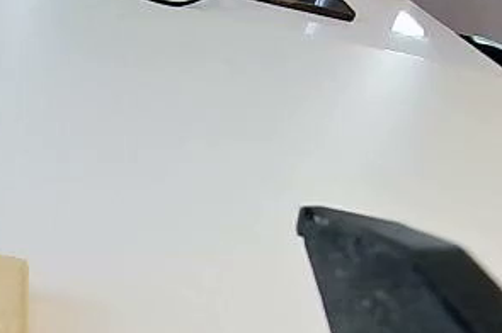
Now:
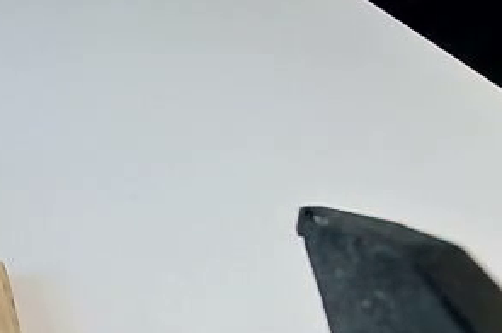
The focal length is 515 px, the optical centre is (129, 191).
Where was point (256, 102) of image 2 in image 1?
hidden
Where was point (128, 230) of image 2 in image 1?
out of view
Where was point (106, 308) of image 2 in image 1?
out of view
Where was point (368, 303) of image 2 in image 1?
on the gripper
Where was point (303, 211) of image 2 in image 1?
on the gripper
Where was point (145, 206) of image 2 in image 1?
out of view
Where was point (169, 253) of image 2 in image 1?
out of view
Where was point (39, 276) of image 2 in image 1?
out of view
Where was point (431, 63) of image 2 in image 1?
out of view
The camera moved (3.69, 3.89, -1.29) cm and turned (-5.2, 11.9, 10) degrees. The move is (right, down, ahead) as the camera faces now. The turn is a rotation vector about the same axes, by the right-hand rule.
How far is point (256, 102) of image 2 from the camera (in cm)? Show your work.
In image 1: hidden, so can't triangulate
Depth by eye ≈ 32.9 cm
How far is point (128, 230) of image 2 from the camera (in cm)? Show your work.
In image 1: out of view, so can't triangulate
Depth by eye ≈ 21.4 cm
